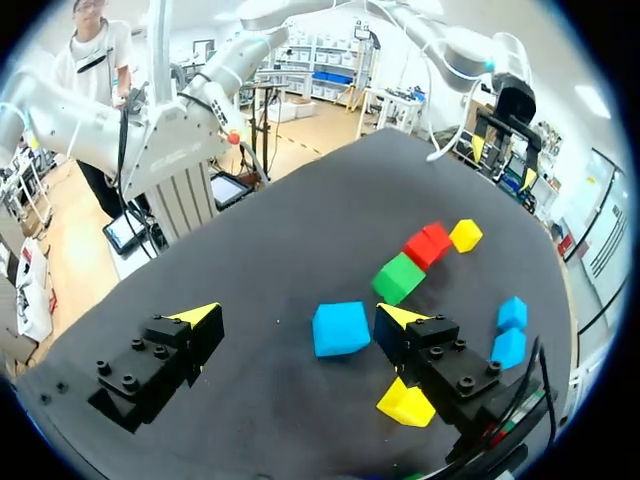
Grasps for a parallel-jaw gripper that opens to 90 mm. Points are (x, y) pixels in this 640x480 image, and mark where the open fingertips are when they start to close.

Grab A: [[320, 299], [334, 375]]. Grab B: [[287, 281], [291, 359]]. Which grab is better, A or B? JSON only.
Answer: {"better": "A", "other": "misses"}

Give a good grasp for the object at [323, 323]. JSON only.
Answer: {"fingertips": [[333, 297], [345, 376]]}

